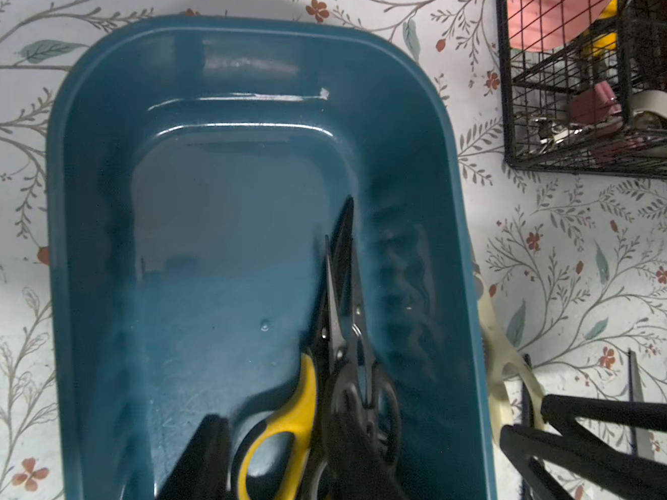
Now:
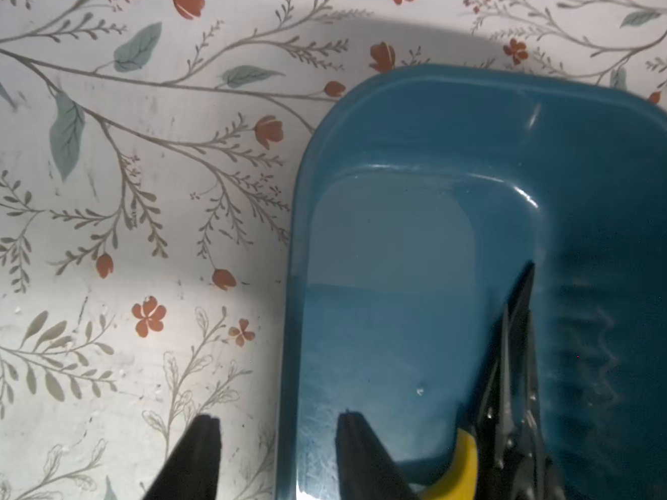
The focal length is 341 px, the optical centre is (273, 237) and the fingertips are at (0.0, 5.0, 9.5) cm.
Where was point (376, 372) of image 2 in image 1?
[222, 319]
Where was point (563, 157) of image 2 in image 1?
[346, 97]
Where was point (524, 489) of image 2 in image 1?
[348, 389]
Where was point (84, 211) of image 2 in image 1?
out of view
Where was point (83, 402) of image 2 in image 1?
out of view
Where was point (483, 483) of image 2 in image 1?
[322, 394]
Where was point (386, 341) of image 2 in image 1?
[226, 289]
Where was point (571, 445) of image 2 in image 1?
[396, 346]
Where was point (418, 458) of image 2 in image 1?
[268, 387]
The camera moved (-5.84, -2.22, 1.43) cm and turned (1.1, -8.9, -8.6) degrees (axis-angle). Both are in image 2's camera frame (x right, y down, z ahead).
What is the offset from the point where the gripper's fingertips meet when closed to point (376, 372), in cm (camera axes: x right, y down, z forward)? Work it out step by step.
Match in image 1: (222, 319)
Lens distortion: small
Without the rotation = (222, 319) rotated by (-1.1, 8.9, 8.6) degrees = (263, 320)
Disparity in x = 263 - 376 = -113 px
Pixels from centre = 263 - 273 = -10 px
Depth = (focal length * move right - pixels from centre * move ahead) / disparity = (341 * (-5.84) - (-10) * 1.43) / (-113) = (-1991.44 - (-14.3)) / (-113) = -1977.14 / (-113) = 17.5 cm
Right of the camera ≈ 5.3 cm
Down from the camera ≈ 6.5 cm
Offset = (right, down, depth) - fingertips = (5.3, 6.5, 17.5) - (0.0, 5.0, 9.5) = (5.3, 1.5, 8.0) cm
Between the fingers? no
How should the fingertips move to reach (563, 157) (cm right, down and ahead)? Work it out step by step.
Match in image 1: (346, 97)
Lens distortion: small
Without the rotation = (346, 97) rotated by (-1.1, 8.9, 8.6) degrees = (424, 115)
Disparity in x = 424 - 563 = -139 px
Pixels from centre = 424 - 273 = 151 px
Depth = (focal length * move right - pixels from centre * move ahead) / disparity = (341 * (-5.84) - 151 * 1.43) / (-139) = (-1991.44 - 215.93) / (-139) = -2207.37 / (-139) = 15.9 cm
Right of the camera ≈ 13.6 cm
Down from the camera ≈ -3.6 cm
Offset = (right, down, depth) - fingertips = (13.6, -3.6, 15.9) - (0.0, 5.0, 9.5) = (13.6, -8.6, 6.4) cm
Between the fingers? no
